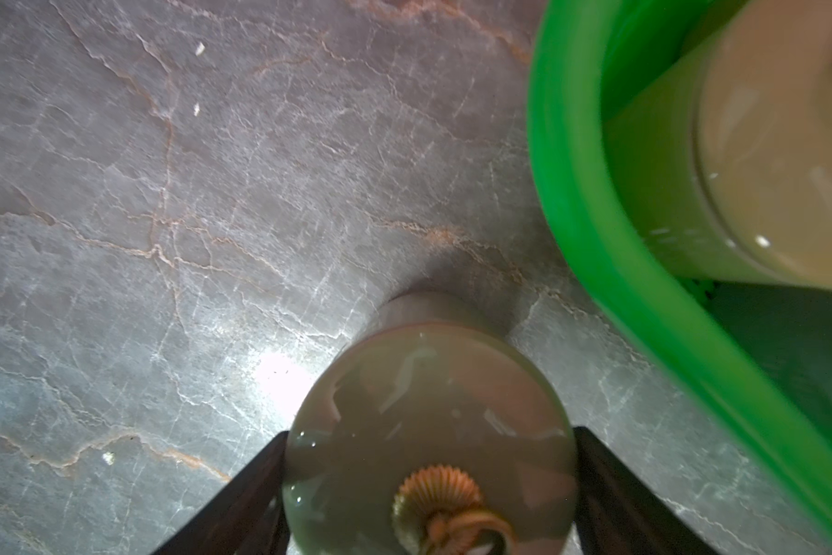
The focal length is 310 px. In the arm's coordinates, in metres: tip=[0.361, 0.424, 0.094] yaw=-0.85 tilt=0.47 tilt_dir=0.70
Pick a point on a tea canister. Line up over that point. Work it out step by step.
Tea canister: pixel (430, 422)
Spot straight below the gripper: (429, 449)
Offset right in the picture ≈ 0.000 m
Offset up in the picture ≈ 0.016 m
Picture right, in the arm's axes = (cos(yaw), sin(yaw)) = (cos(-0.85), sin(-0.85)) = (0.660, -0.751)
Picture up, in the arm's axes = (-sin(yaw), cos(yaw)) = (0.751, 0.660)
Move = offset right × picture right + offset up × picture up = 0.000 × (0.660, -0.751) + 0.016 × (0.751, 0.660) = (0.012, 0.011) m
New position = tip + move = (0.361, 0.424) + (0.012, 0.011) = (0.373, 0.435) m
Length of the move = √(0.012² + 0.011²) = 0.016 m
Already lined up (within 0.02 m)? 0.016 < 0.02, so yes
